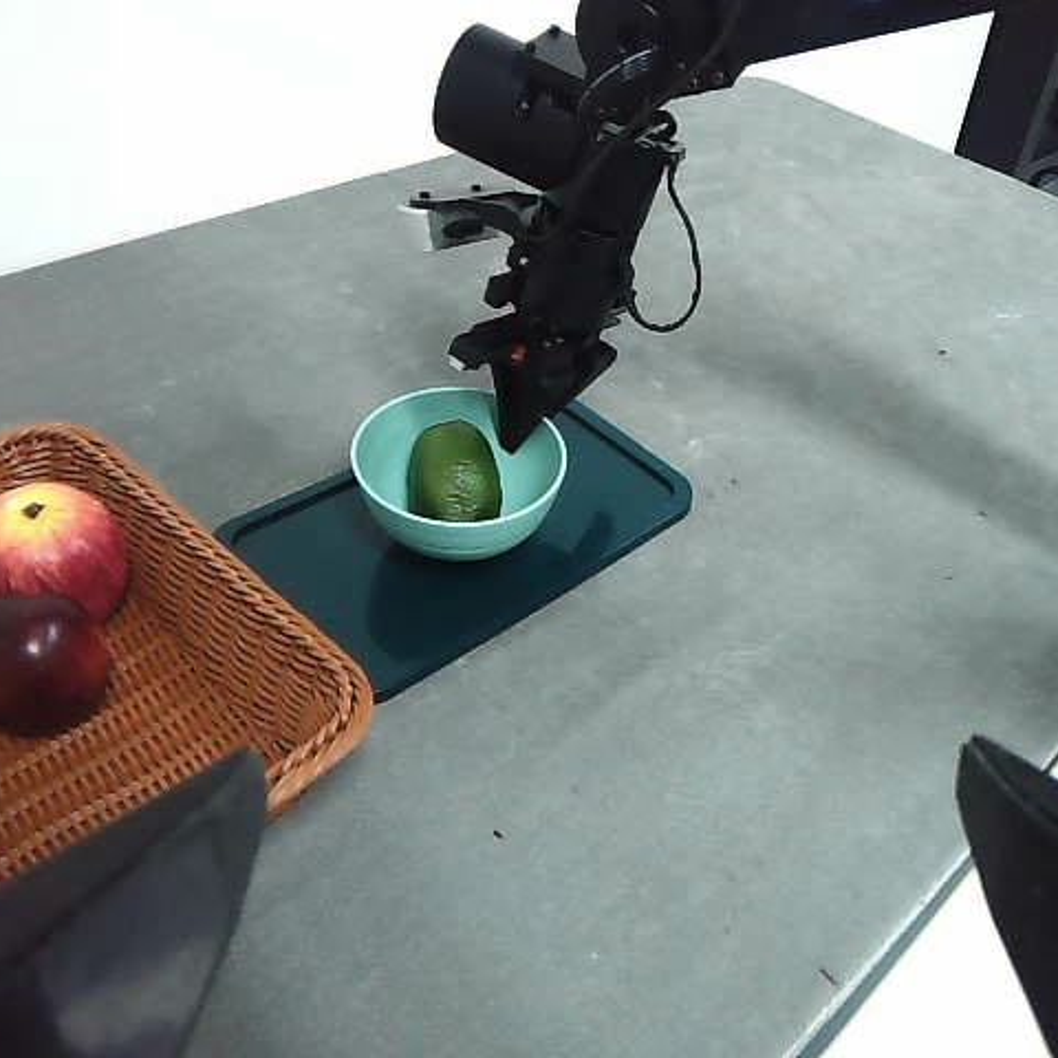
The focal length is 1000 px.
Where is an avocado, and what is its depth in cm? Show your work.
Location: (455, 483)
Edges: (408, 471), (497, 471)
Apparent size = 497 - 408 = 89 px
Actual size ≈ 5.2 cm
Distance = focal length · actual size / apparent size = 1000 · 5.2 / 89 = 58.4 cm
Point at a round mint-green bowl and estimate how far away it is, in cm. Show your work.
Location: (534, 472)
Edges: (361, 427), (545, 516)
Apparent size = √((545 - 361)² + (516 - 427)²) = 204 px
Actual size ≈ 12.0 cm
Distance = focal length · actual size / apparent size = 1000 · 12.0 / 204 = 58.8 cm
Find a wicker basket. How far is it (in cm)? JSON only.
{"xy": [225, 671], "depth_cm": 49.6}
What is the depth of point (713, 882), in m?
0.459
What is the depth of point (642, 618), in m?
0.575
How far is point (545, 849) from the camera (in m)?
0.465
